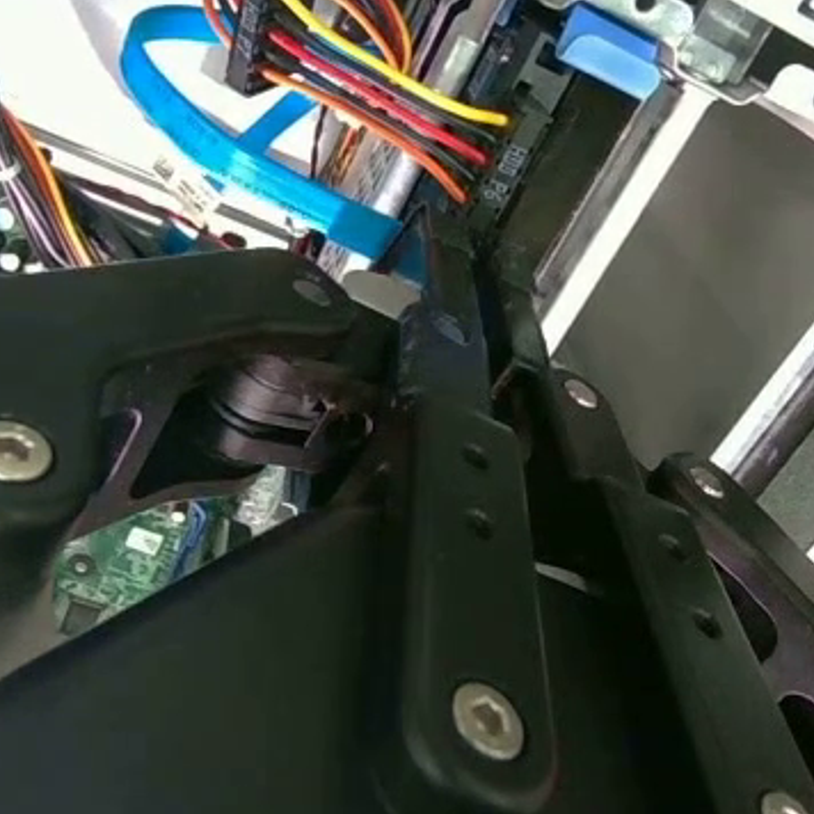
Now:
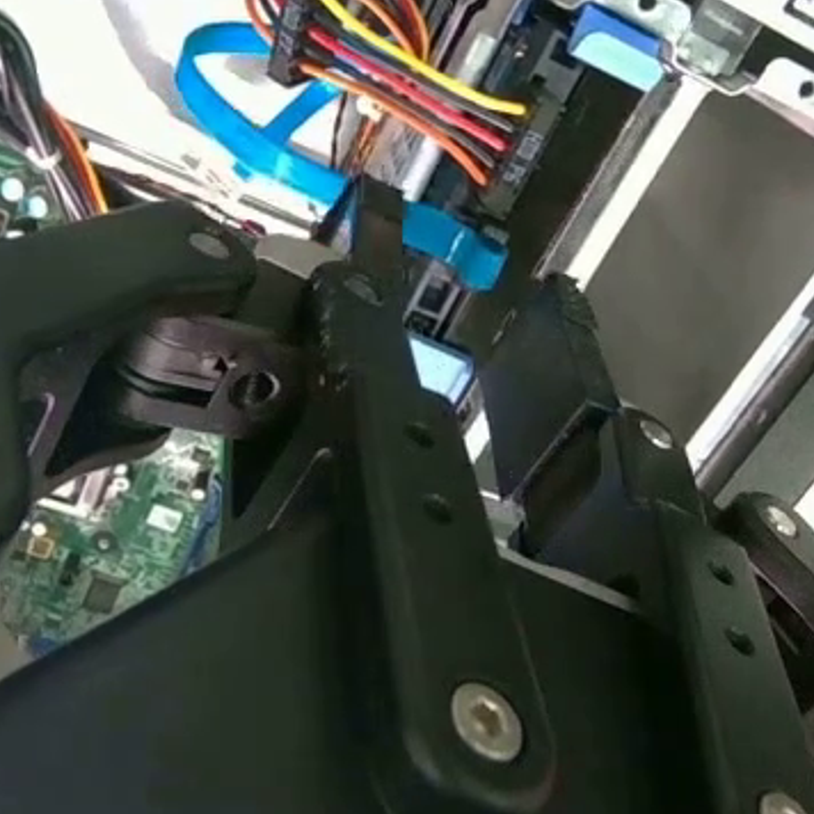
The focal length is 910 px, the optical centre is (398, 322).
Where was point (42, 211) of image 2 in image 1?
[8, 223]
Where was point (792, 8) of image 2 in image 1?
[807, 7]
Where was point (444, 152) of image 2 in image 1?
[421, 167]
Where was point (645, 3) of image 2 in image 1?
[643, 3]
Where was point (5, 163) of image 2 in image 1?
out of view
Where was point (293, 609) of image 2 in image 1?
on the gripper
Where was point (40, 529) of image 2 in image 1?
hidden
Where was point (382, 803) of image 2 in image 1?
on the gripper
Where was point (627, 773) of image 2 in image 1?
on the gripper
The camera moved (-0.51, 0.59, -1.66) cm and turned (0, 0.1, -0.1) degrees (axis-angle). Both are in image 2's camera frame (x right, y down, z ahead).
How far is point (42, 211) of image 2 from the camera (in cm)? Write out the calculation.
In image 1: (8, 223)
Lens distortion: small
With the camera's turn undone = (8, 223) rotated by (0, -0.1, 0.1) degrees = (6, 222)
Disparity in x = 6 − 42 = -36 px
Pixels from centre = 6 − 398 = -392 px
Depth = (focal length × move right − pixels from centre × move ahead) / disparity = (910 × (-0.51) − (-392) × (-1.66)) / (-36) = (-464.1 − 650.72) / (-36) = -1114.82 / (-36) = 31.0 cm
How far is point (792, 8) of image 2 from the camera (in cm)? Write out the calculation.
In image 1: (807, 7)
Lens distortion: small
With the camera's turn undone = (807, 7) rotated by (0, -0.1, 0.1) degrees = (806, 8)
Disparity in x = 806 − 792 = 14 px
Pixels from centre = 806 − 398 = 408 px
Depth = (focal length × move right − pixels from centre × move ahead) / disparity = (910 × (-0.51) − 408 × (-1.66)) / 14 = (-464.1 − (-677.28)) / 14 = 213.18 / 14 = 15.2 cm
